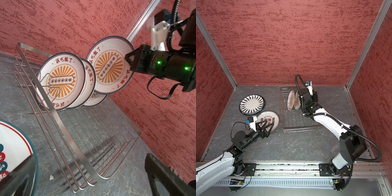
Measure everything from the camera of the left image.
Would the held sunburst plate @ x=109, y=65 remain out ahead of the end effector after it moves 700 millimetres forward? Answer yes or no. no
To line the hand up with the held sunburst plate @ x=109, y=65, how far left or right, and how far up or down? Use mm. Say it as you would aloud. seventy-six millimetres right; four millimetres up
